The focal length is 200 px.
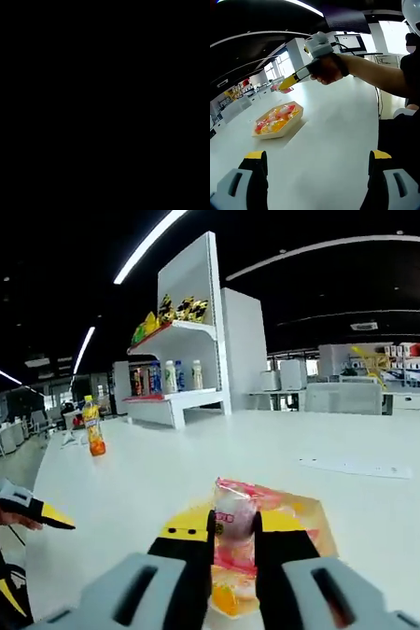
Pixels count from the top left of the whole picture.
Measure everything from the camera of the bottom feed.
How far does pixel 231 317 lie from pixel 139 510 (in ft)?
9.847

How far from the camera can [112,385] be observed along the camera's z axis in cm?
621.3

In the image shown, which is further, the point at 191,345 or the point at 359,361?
the point at 359,361

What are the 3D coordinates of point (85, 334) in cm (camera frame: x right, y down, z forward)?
(-325.8, -211.7, 393.4)

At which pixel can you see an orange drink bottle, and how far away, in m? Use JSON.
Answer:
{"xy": [93, 426], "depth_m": 0.621}

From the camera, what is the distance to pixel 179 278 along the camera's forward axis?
3.910 feet

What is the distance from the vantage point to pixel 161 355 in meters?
1.444

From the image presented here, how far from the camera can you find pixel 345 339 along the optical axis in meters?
4.954

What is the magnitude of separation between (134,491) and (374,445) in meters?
0.623

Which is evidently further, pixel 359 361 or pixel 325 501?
pixel 359 361

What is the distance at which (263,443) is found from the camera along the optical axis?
0.588 meters

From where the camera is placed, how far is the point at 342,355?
17.257 ft

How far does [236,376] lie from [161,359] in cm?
154.3

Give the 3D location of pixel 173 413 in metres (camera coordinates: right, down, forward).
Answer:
(-0.177, -0.033, 0.931)

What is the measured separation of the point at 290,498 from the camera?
24.7 cm

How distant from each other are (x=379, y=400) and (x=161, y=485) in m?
1.005

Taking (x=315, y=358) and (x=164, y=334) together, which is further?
(x=315, y=358)

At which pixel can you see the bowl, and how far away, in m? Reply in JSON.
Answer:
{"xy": [317, 520], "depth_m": 0.192}

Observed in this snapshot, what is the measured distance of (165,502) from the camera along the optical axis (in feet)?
1.096

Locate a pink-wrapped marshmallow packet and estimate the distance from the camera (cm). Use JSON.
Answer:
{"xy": [234, 520], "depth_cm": 10.1}
